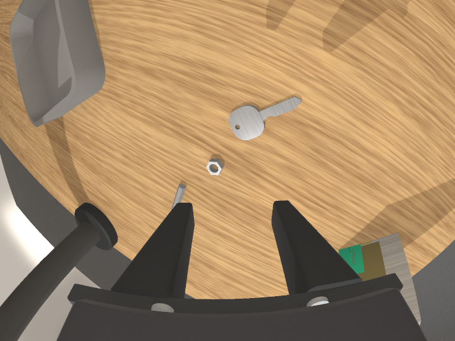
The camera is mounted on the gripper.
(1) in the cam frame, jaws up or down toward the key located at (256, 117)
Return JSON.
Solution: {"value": "up"}
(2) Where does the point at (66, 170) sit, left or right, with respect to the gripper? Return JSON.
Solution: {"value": "left"}
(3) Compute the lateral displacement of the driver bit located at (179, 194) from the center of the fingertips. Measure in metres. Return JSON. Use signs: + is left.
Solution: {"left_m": 0.049}
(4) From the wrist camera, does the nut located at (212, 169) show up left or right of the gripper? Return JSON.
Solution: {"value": "left"}
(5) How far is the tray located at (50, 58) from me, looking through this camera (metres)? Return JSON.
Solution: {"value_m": 0.208}
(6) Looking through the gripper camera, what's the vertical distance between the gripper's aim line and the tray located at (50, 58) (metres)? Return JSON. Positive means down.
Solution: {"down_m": -0.102}
